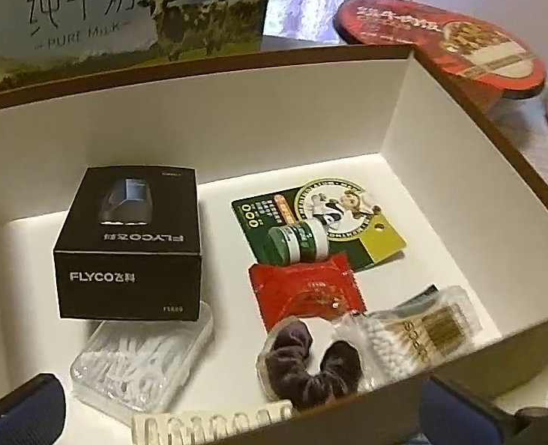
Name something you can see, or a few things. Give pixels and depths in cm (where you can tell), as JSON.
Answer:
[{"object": "green card", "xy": [322, 218]}, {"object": "white hair clip", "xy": [210, 428]}, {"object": "dark scrunchie", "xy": [311, 368], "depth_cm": 33.0}, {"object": "cotton swab pack", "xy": [420, 338], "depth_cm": 33.7}, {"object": "red packet", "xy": [305, 293], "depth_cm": 35.3}, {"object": "black FLYCO box", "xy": [131, 248], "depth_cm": 28.4}]

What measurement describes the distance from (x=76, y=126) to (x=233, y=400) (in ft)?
0.665

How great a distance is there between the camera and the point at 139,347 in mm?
310

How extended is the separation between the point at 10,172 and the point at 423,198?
1.035ft

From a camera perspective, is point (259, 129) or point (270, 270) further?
point (259, 129)

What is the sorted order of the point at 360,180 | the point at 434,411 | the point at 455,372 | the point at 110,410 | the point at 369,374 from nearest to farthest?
the point at 434,411 → the point at 455,372 → the point at 110,410 → the point at 369,374 → the point at 360,180

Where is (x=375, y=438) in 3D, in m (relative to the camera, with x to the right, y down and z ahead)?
(0.056, 0.115, 0.282)

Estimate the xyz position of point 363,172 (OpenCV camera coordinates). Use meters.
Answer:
(0.077, -0.043, 0.474)

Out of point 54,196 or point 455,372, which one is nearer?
point 455,372

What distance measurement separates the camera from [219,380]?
13.00 inches

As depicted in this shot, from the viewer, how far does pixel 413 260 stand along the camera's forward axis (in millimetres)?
417

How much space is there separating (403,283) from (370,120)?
14.2 cm

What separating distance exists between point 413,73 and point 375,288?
0.562 feet

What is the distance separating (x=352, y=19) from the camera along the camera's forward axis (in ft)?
1.592

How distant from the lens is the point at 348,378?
1.016ft

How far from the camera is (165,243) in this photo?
0.955 feet

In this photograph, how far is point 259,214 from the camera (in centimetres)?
42.3

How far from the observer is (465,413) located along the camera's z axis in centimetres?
11.2
